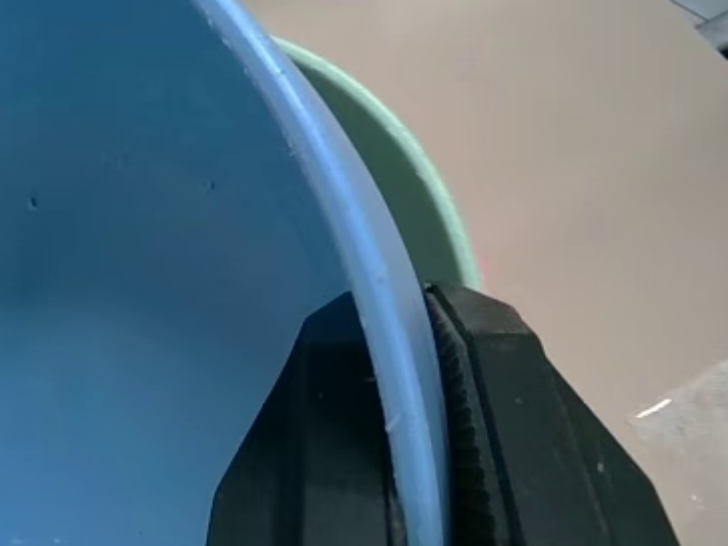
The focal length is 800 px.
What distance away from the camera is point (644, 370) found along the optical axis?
192 millimetres

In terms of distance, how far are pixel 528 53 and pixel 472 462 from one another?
0.187 m

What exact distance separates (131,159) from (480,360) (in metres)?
0.068

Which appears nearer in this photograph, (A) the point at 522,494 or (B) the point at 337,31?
(A) the point at 522,494

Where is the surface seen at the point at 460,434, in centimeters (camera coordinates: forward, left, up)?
(6.9, -0.8, -1.4)

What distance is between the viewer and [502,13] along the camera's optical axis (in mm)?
238

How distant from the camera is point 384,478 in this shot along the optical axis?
0.064 metres

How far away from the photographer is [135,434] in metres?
0.127

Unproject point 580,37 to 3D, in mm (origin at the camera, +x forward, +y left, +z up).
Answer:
(228, -62, 67)

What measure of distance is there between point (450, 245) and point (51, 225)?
6.7 centimetres

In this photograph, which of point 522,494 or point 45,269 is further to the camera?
point 45,269

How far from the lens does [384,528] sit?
6.1 cm

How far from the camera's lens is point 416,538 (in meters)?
0.062

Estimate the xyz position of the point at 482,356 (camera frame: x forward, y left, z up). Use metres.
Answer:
(0.072, -0.010, -0.007)

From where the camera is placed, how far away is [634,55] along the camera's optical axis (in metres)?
0.222

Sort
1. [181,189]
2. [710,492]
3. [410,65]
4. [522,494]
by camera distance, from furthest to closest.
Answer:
[410,65], [710,492], [181,189], [522,494]

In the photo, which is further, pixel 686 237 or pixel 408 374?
pixel 686 237

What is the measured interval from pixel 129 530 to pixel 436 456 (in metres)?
0.080

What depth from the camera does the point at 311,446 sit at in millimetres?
64

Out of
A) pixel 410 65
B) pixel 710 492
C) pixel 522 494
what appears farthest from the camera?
pixel 410 65

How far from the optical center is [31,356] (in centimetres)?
13.8

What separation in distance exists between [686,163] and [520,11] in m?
0.068
